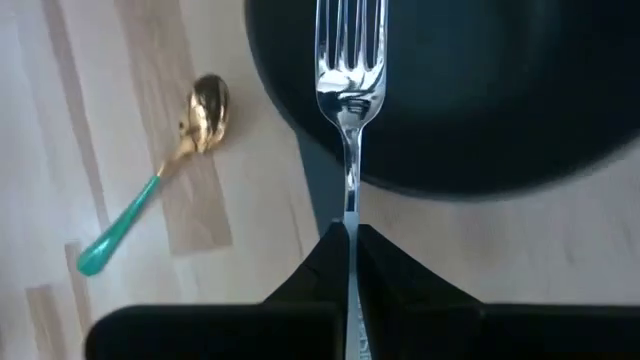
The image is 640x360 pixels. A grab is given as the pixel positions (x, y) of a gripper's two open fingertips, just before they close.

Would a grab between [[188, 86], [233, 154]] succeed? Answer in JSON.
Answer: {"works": true}

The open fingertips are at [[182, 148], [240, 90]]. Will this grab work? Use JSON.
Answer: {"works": false, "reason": "slips"}

